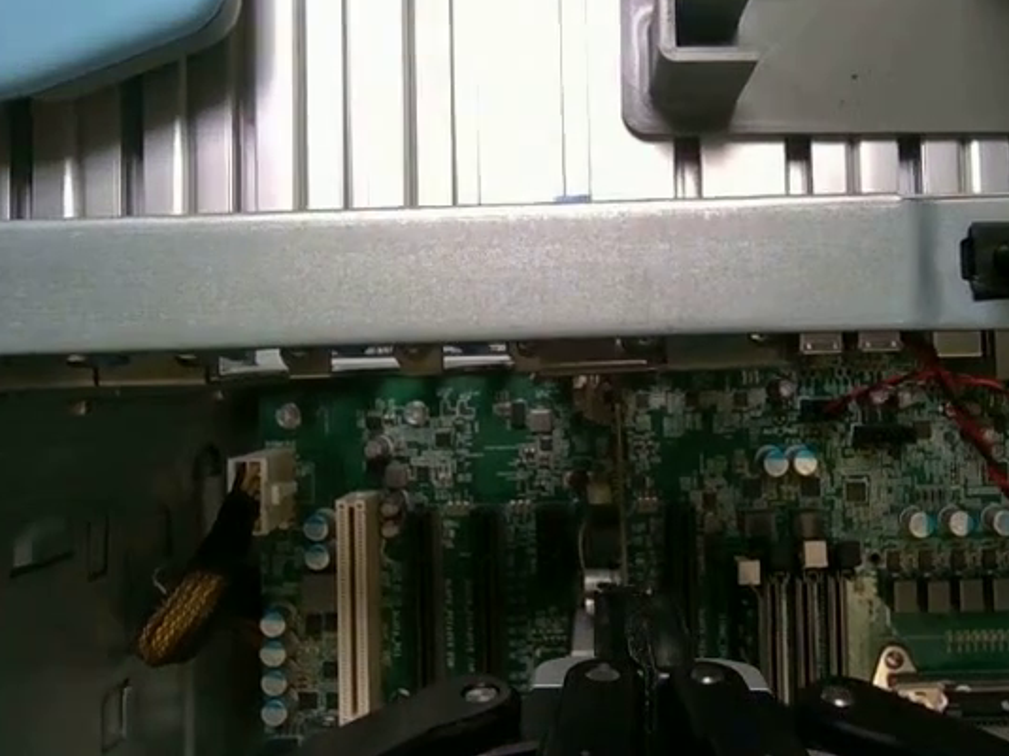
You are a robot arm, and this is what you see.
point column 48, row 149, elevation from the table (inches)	0
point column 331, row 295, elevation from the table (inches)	7
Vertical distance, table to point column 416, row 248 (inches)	7
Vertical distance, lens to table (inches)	10
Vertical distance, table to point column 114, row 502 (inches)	3
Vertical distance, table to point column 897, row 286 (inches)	7
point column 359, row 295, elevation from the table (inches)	7
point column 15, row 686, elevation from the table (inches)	4
